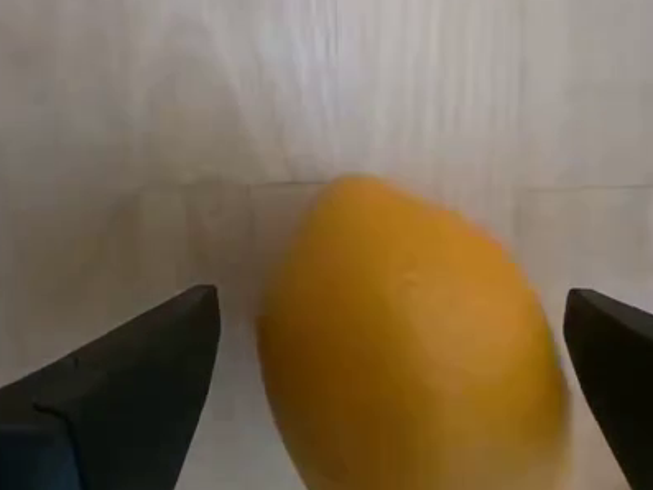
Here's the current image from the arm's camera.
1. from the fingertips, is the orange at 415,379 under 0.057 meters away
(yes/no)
Yes.
